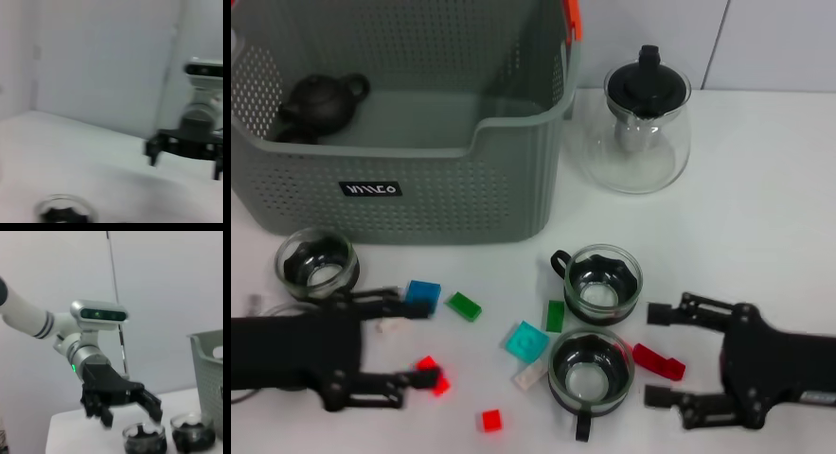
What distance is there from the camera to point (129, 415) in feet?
2.38

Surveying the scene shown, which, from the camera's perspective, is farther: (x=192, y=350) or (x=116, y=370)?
(x=116, y=370)

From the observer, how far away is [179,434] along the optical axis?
0.49 m

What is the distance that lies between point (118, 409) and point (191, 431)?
0.33m

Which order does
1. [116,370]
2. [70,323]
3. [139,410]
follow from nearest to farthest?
[70,323]
[139,410]
[116,370]

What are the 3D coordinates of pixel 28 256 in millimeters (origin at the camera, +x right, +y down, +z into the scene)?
(-234, -242, 802)

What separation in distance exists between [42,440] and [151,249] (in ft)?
2.17

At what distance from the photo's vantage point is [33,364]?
84.3 cm

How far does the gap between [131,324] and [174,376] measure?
8.38 inches

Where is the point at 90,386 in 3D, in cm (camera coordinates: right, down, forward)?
(-3.5, 7.2, 45.7)

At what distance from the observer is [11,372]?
2.752 feet

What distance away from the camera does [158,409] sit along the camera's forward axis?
45.5 centimetres

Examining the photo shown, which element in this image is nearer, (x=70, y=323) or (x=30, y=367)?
(x=70, y=323)

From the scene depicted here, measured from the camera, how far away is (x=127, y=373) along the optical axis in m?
0.87

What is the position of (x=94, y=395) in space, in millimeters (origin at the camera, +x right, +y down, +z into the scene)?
(-27, 85, 449)

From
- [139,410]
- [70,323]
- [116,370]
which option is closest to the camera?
[70,323]

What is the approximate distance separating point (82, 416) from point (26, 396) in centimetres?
19.5

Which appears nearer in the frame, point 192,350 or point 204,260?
point 192,350

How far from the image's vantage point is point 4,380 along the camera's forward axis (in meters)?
0.84

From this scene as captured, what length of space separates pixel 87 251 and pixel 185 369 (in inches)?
18.22

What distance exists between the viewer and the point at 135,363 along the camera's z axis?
868mm

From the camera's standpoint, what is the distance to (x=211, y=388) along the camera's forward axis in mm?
514

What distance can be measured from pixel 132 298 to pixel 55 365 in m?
0.31
